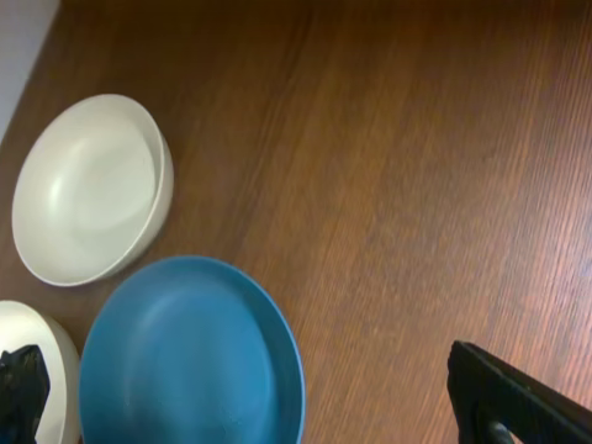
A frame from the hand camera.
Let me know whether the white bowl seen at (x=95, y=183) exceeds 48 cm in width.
nope
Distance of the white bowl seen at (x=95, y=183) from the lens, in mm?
464 mm
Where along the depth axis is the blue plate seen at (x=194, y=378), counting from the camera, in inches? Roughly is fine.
14 in
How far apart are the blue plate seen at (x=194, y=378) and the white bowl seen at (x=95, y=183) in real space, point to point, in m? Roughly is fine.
0.25 m
